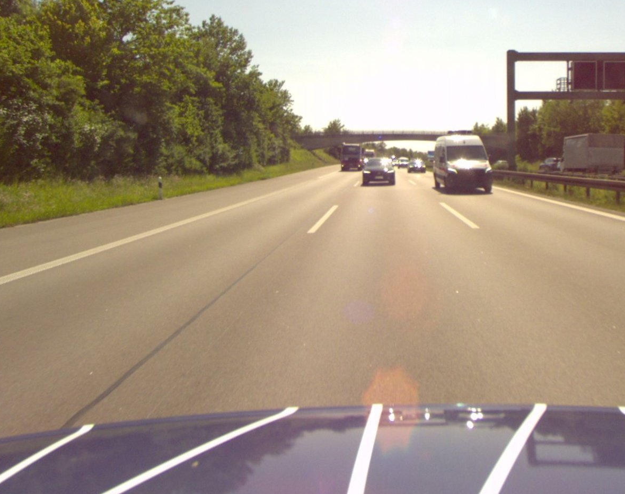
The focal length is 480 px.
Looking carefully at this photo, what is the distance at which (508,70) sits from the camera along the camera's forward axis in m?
27.6

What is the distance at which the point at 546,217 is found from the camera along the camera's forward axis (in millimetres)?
12448

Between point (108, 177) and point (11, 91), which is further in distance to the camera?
point (108, 177)

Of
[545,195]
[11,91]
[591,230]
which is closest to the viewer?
[591,230]

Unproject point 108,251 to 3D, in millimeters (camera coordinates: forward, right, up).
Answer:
(10081, -3823, -1)

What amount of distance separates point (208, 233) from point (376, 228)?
12.9ft

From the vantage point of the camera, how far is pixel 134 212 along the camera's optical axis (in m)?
17.8

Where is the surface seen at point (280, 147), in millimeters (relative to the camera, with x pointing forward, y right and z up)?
(66043, -4076, 13692)

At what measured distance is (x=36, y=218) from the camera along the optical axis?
15.1m

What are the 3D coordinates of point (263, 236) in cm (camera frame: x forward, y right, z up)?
(1123, -100, 29)

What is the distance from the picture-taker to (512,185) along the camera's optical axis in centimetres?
2444

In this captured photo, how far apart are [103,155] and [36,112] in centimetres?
511

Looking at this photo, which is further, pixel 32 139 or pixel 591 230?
pixel 32 139

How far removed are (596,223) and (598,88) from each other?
21.3 meters

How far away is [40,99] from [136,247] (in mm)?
13654

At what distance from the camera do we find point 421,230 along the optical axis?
36.3 ft

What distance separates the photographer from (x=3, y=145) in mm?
18502

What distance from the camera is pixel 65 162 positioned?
22.9 m

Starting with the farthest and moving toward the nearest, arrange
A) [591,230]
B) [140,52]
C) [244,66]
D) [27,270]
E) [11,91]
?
[244,66]
[140,52]
[11,91]
[591,230]
[27,270]

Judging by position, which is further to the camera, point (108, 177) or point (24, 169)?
point (108, 177)

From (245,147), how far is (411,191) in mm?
30752

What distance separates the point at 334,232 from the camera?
36.4ft

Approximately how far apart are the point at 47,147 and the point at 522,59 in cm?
2567
